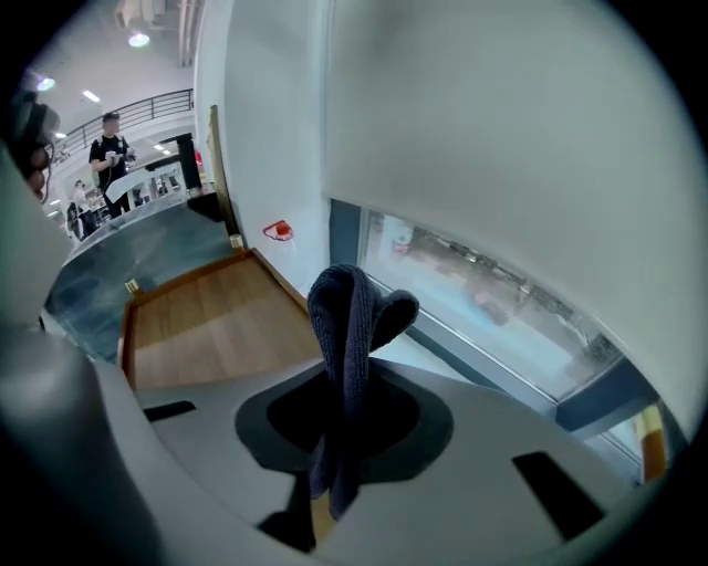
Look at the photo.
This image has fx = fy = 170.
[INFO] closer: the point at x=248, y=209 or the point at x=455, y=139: point at x=455, y=139
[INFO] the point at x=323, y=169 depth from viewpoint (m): 0.379
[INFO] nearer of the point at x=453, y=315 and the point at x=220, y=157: point at x=220, y=157
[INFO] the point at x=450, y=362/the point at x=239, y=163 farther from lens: point at x=450, y=362
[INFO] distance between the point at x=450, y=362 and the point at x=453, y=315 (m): 0.164
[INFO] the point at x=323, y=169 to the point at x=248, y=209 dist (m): 0.212
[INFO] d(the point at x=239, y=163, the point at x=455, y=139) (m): 0.380
